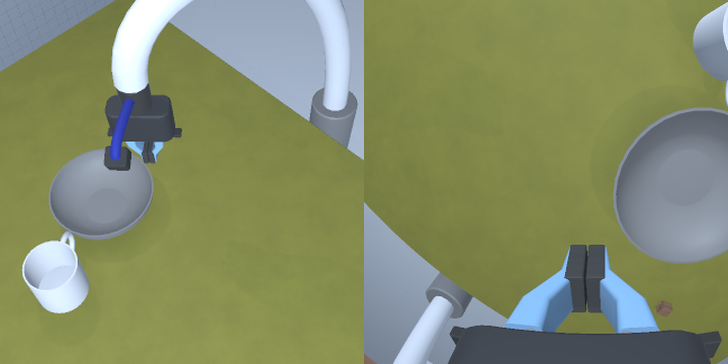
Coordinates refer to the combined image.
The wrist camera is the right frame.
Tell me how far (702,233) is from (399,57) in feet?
1.641

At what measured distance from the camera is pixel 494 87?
0.315 metres

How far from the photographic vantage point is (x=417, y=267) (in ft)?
4.657

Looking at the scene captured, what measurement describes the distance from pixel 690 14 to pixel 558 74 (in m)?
0.175

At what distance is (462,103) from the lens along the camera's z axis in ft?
1.090

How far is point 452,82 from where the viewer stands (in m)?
0.325

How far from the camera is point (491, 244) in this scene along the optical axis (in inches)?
16.04

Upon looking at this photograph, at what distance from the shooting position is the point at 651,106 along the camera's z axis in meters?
0.280

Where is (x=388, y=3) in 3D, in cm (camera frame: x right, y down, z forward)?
(-26.5, -27.2, 30.0)

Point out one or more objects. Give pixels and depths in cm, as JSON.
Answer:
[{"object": "block", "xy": [664, 309], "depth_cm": 36.4}, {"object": "bowl", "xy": [692, 185], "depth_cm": 29.8}]

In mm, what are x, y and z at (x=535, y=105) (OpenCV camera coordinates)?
(-15, -92, 312)

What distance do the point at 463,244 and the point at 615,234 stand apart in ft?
0.815

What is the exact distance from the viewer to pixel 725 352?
0.414 m

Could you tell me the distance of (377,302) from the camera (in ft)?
5.865

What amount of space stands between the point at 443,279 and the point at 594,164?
0.386 m
